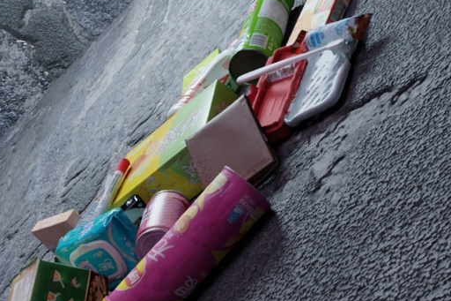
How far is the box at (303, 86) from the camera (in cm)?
105.6
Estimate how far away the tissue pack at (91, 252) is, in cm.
109.7
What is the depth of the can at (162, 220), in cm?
102.9
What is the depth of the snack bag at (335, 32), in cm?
103.1
